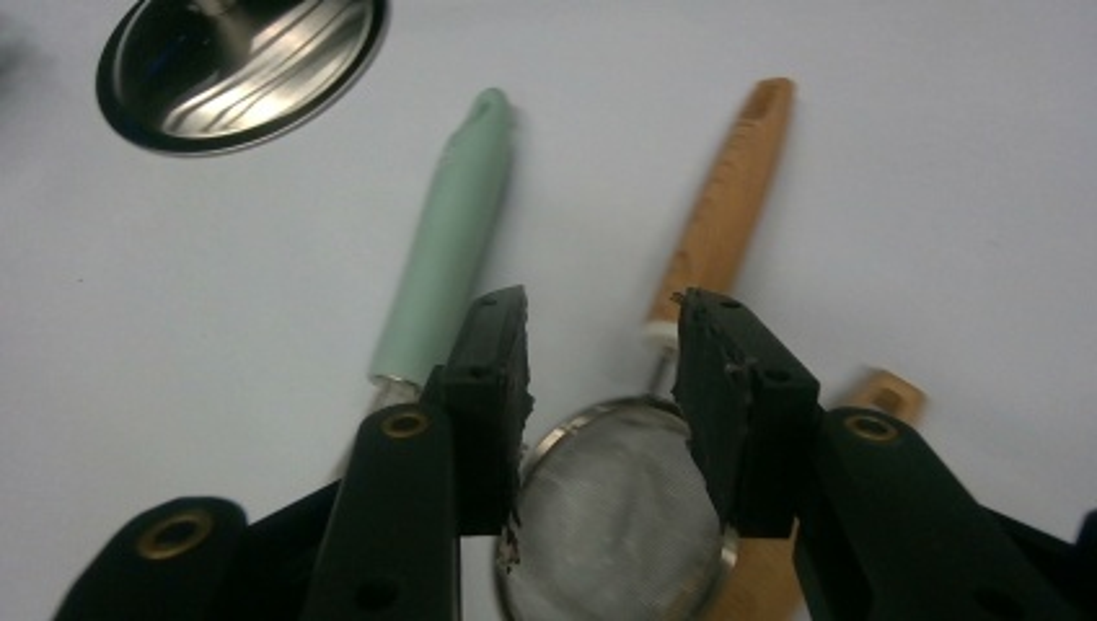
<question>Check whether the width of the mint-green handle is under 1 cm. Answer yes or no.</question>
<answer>No.</answer>
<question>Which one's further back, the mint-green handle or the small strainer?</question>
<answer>The mint-green handle.</answer>
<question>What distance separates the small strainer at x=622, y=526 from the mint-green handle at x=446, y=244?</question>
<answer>10.3 cm.</answer>
